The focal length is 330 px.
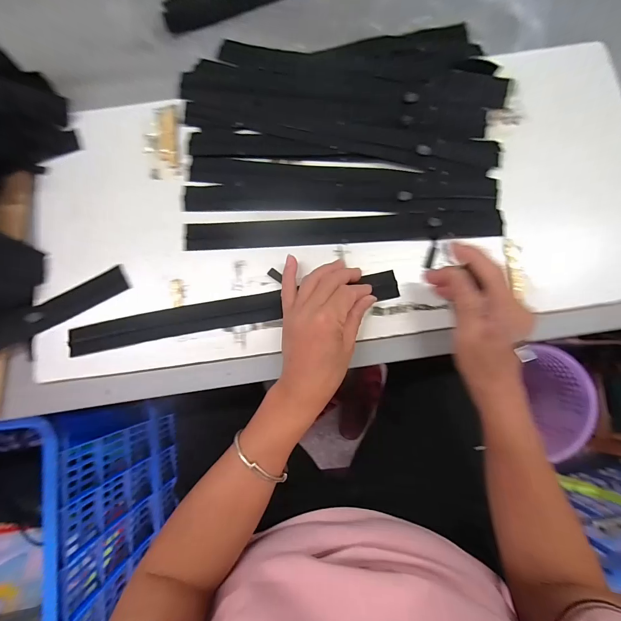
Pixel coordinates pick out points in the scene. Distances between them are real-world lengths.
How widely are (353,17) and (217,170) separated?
0.27 meters

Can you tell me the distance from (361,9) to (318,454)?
1024 millimetres

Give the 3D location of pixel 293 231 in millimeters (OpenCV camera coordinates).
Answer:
(-19, -89, 369)

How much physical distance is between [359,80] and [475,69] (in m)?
0.13

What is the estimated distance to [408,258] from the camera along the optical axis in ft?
1.18

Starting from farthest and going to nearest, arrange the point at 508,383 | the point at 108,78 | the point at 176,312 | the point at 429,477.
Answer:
the point at 429,477 → the point at 108,78 → the point at 176,312 → the point at 508,383

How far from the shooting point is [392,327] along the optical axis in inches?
13.89

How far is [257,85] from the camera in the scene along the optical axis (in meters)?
0.39

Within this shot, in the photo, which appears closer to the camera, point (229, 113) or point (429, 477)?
point (229, 113)

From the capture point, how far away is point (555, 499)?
0.31 m

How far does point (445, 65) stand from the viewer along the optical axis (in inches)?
14.82

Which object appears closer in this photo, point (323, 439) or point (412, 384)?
point (412, 384)

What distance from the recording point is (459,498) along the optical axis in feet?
1.41

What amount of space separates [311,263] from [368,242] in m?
0.07

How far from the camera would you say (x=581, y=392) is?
76.5cm

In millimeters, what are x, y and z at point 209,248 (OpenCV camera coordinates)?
(-113, -69, 367)

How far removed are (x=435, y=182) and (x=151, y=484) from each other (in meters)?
0.80

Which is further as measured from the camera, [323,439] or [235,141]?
[323,439]

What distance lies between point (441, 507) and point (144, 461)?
0.61m

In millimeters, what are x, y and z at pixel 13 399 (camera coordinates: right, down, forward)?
(-315, 94, 349)

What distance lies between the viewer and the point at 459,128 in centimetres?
37.7

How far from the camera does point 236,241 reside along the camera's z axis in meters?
0.37

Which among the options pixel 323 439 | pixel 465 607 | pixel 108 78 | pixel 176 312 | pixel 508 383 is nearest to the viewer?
pixel 465 607
